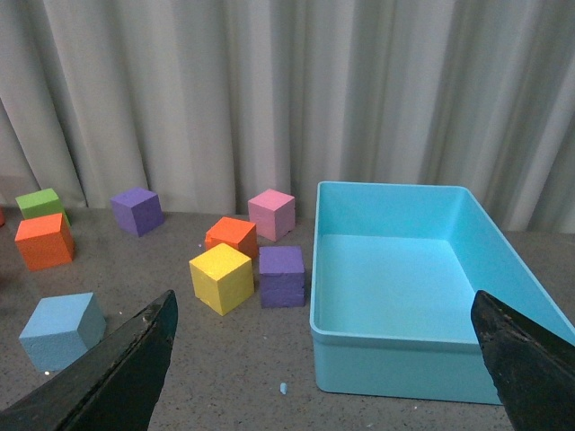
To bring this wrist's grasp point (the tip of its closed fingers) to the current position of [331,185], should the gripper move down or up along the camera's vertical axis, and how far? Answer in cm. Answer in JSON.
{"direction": "up", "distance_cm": 8.0}

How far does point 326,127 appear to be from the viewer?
2.110 ft

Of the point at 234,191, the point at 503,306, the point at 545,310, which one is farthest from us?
the point at 234,191

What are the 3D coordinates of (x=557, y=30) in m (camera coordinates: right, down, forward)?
(0.409, -0.289, 0.539)

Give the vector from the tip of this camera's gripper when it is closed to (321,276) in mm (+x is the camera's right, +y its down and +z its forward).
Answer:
(42, 62, 438)

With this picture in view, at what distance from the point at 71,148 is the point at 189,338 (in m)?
0.482

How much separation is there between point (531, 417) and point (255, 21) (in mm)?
582

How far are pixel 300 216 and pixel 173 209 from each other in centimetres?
26.4

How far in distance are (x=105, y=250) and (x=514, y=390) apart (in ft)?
2.103

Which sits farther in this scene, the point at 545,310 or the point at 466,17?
the point at 466,17

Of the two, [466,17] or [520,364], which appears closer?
[520,364]

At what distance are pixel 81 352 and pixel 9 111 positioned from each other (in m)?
0.480

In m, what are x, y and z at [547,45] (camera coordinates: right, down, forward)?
(0.401, -0.270, 0.548)

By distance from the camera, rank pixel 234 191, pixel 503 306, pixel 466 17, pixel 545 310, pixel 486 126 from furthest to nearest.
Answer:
pixel 234 191
pixel 486 126
pixel 466 17
pixel 545 310
pixel 503 306

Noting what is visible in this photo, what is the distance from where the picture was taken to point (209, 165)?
66.2 cm

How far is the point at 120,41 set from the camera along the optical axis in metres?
0.586

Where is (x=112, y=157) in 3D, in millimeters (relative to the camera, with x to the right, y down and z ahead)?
(-324, -115, 657)

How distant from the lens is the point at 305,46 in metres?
0.592

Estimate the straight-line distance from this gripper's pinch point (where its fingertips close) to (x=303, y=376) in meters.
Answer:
0.330

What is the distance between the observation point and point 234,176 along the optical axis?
0.706 m

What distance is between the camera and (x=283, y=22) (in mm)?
546

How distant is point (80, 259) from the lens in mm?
587

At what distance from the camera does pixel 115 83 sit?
59.7cm

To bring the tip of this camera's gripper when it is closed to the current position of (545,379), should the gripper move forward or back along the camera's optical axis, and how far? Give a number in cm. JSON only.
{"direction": "back", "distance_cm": 2.6}

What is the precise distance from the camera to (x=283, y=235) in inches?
25.41

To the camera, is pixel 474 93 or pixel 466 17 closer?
pixel 466 17

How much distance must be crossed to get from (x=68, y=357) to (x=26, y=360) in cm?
6.7
